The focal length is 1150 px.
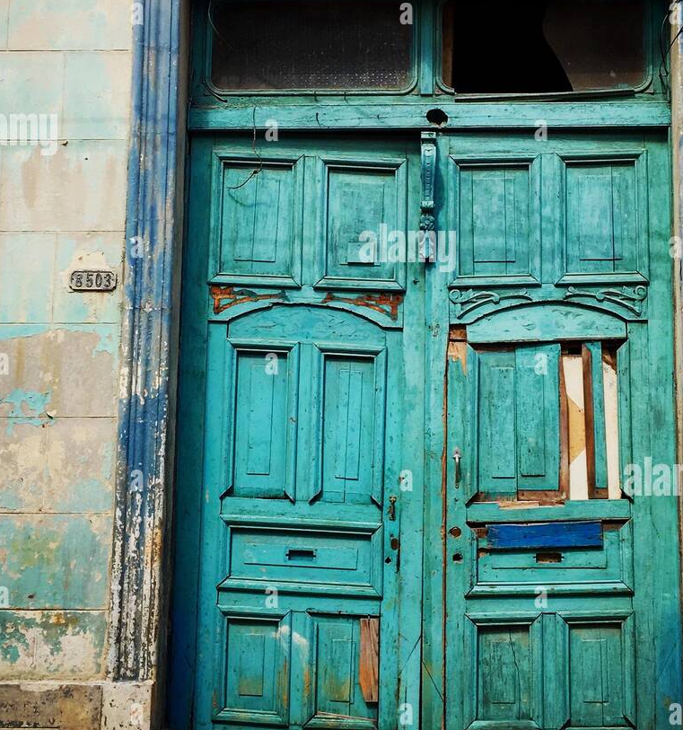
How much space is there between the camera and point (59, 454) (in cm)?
536

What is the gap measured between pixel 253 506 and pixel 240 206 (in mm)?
1438

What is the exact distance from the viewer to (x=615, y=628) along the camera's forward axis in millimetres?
5308

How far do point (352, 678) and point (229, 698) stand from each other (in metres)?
0.58

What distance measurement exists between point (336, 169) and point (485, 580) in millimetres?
2082

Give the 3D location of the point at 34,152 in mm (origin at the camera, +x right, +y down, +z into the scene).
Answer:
(-1436, -998, 5401)

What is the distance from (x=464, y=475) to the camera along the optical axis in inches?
212

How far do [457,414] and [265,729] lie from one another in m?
1.70

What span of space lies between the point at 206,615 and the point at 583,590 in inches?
69.1

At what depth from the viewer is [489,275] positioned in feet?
17.8

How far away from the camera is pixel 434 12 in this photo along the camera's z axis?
5556 mm

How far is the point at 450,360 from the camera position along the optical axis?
5438 mm

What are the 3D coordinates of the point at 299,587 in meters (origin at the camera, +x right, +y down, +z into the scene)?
(-0.19, 1.03, 5.42)

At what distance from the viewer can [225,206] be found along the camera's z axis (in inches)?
220

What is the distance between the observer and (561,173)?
213 inches

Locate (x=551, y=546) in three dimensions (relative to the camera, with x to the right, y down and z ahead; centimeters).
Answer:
(98, 84, 535)

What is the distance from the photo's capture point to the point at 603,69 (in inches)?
215

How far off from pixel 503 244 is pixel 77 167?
2037 millimetres
